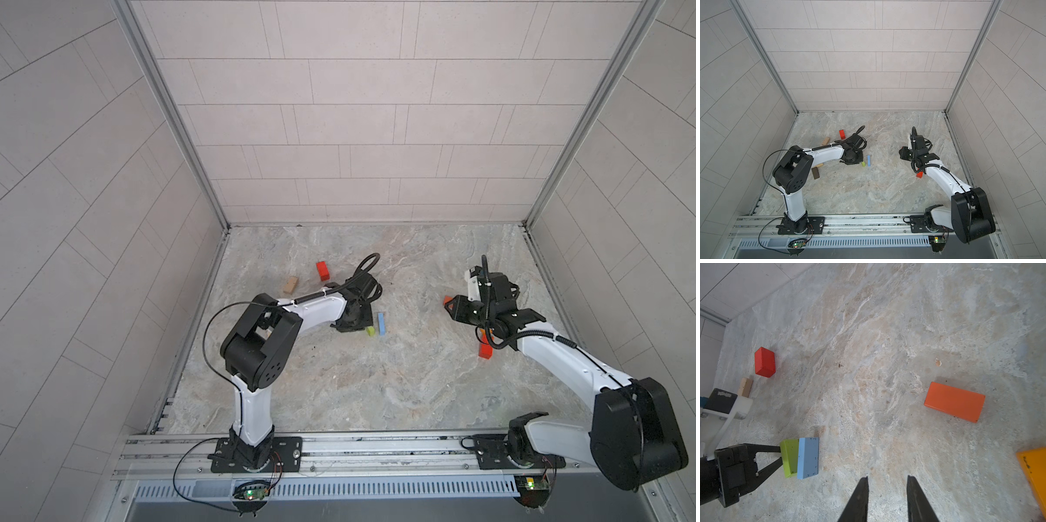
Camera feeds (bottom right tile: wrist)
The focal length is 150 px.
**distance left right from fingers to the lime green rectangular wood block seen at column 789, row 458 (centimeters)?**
left by 16.5 cm

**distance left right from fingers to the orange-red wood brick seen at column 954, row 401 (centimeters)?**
right by 8.0 cm

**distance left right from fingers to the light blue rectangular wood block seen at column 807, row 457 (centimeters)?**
left by 12.8 cm

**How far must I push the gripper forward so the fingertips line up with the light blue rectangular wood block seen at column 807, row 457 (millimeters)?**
117 mm

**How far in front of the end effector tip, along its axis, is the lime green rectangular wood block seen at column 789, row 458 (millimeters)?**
124 mm

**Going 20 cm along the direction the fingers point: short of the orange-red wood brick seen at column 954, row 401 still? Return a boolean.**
false

